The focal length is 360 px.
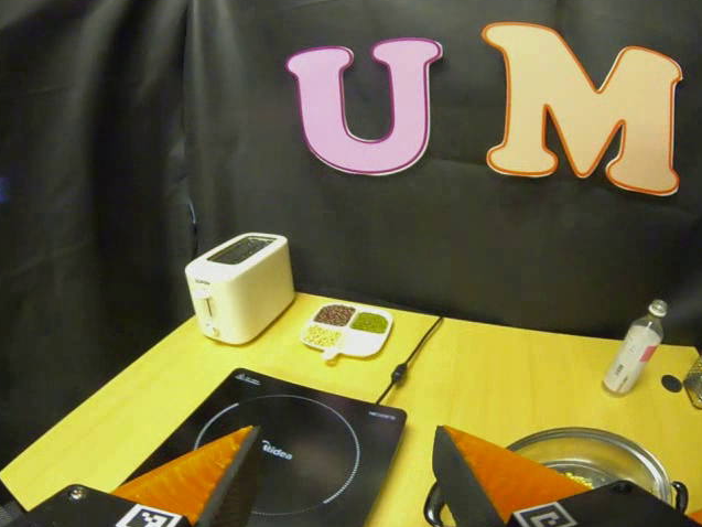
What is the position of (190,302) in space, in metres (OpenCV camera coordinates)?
(-0.413, 0.110, 0.832)

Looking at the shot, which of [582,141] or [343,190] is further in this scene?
[343,190]

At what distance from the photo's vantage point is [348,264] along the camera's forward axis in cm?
67.5

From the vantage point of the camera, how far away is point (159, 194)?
2.308ft

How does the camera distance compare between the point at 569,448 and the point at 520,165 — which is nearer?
the point at 569,448

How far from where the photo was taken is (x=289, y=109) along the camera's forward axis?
1.958 ft

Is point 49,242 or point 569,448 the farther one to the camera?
point 49,242

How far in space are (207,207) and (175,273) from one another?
20.3cm

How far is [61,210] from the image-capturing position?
49.0 cm

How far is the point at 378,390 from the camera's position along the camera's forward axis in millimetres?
479

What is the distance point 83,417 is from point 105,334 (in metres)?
0.288

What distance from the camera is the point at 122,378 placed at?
476mm

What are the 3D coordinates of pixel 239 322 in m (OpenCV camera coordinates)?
(-0.181, 0.107, 0.543)

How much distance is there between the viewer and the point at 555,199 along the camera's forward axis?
48.6 cm

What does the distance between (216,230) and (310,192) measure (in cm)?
26.5

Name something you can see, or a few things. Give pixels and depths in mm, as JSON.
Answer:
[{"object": "induction cooktop", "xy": [290, 462], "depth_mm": 311}]

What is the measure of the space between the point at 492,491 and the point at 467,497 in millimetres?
13

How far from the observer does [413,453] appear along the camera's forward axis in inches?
14.59
